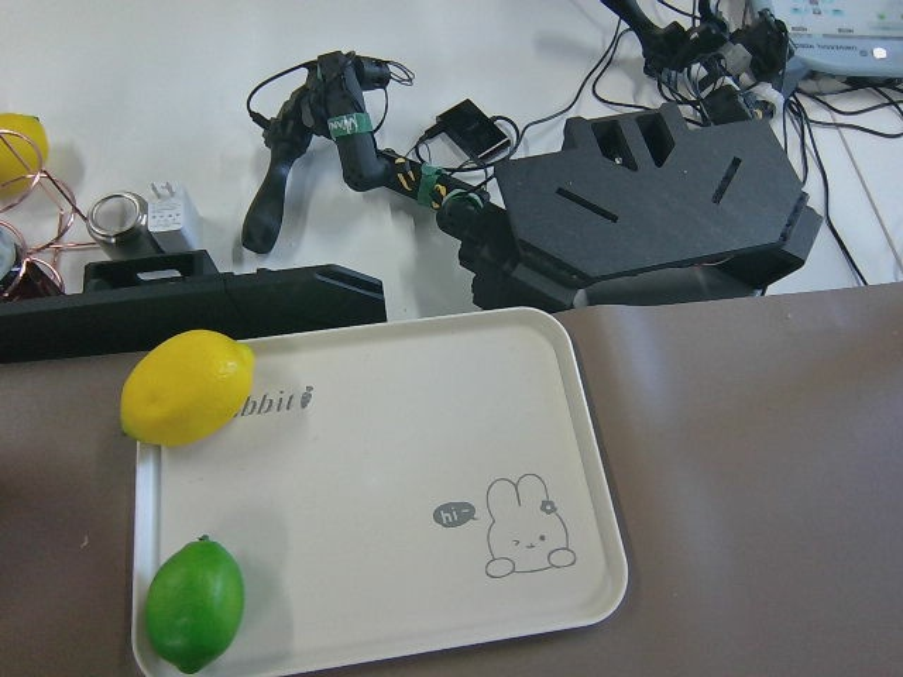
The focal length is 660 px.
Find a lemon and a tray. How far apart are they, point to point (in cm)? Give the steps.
Lemon: at (186, 388), depth ~ 41.0 cm
Tray: at (402, 490), depth ~ 44.4 cm
Gap across the image ~ 15.0 cm
Depth gap = 44.4 - 41.0 = 3.4 cm
Straight-line distance = sqrt(gap across the image**2 + depth gap**2) = sqrt(15.0**2 + 3.4**2) = 15.4 cm
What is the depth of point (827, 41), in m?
0.733
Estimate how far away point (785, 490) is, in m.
0.454
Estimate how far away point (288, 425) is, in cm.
45.8
